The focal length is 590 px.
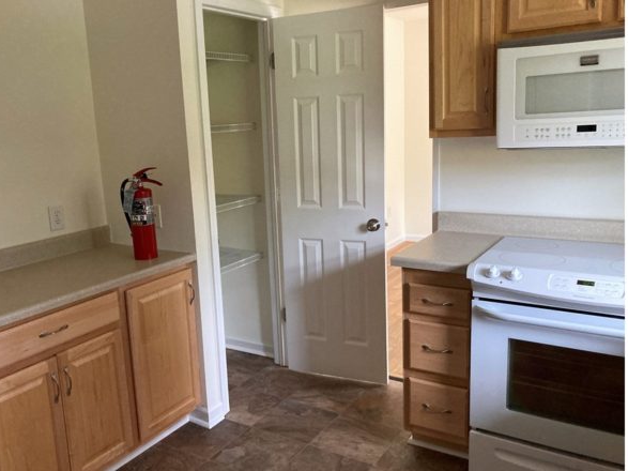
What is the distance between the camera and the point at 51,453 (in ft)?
6.84

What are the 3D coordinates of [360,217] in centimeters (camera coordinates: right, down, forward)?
(23, -9, 308)

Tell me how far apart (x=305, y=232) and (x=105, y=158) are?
1.11 meters

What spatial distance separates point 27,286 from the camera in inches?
86.4

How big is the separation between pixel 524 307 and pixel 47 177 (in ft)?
6.78

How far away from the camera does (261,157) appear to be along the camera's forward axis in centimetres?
336

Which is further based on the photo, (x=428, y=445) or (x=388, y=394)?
(x=388, y=394)

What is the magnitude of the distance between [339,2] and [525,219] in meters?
1.41

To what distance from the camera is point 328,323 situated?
3.30 meters

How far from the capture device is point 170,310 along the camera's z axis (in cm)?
257

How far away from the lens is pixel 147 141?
106 inches

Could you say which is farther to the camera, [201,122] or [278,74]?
[278,74]

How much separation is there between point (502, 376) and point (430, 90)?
118cm

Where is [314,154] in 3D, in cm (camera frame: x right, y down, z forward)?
(0, -43, 315)

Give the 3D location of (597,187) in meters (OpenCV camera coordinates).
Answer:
(1.17, -0.20, 2.56)

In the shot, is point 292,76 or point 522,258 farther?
point 292,76

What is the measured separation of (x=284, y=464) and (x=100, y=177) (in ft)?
5.25

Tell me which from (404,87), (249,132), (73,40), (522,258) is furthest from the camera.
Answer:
(404,87)

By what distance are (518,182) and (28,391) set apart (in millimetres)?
2167

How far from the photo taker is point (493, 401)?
226 cm

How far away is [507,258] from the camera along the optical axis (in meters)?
2.26

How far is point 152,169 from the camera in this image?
2688 mm

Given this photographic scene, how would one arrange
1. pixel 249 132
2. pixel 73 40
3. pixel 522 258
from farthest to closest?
1. pixel 249 132
2. pixel 73 40
3. pixel 522 258
